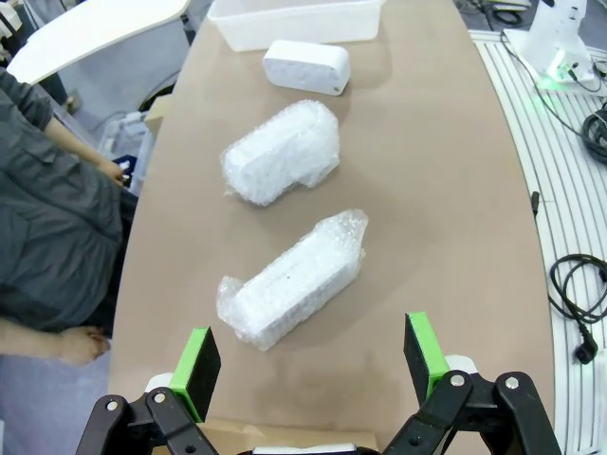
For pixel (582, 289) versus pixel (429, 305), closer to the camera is pixel (429, 305).
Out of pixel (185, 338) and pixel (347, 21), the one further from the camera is pixel (347, 21).
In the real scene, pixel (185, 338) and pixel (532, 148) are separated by twenty-eight inches, point to point.
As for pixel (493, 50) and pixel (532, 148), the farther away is pixel (493, 50).
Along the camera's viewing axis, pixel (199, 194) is twenty inches out.
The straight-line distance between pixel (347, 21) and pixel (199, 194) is sixteen inches.
